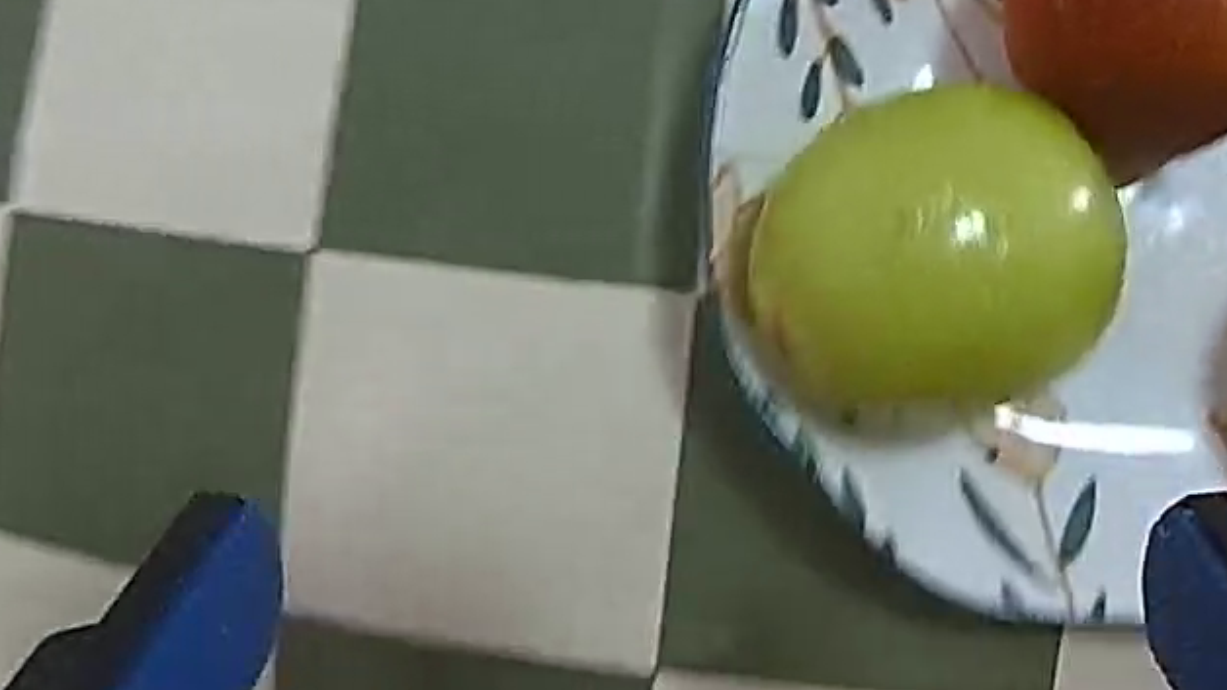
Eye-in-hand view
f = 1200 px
In standard image coordinates, is the x value of the checkered cloth seen at 108,18 less than half the image width?
Yes
Which is nearer to bumping into the top border of the picture: the green apple or the dark red orange seen at 1155,10?
The dark red orange
If this photo were printed on thin paper and viewed from the printed side, on which side would the green apple be: left or right?
Right
After trading the spots of the green apple and the dark red orange seen at 1155,10, which way would the green apple have moved in the picture, right or left?
Right
